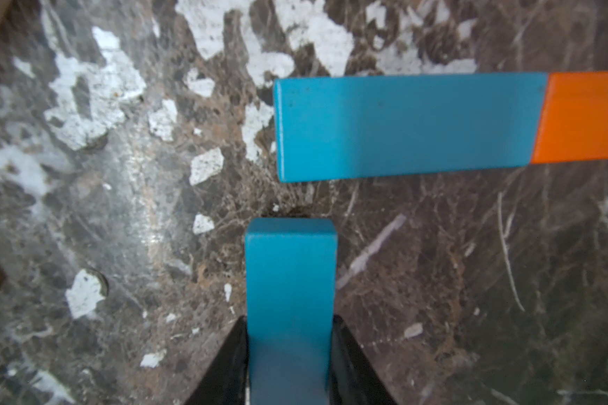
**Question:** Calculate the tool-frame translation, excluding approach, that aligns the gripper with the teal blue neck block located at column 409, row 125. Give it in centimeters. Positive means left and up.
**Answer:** [-3.8, 7.3]

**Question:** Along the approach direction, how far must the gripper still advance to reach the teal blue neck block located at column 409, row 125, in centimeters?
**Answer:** 1.4

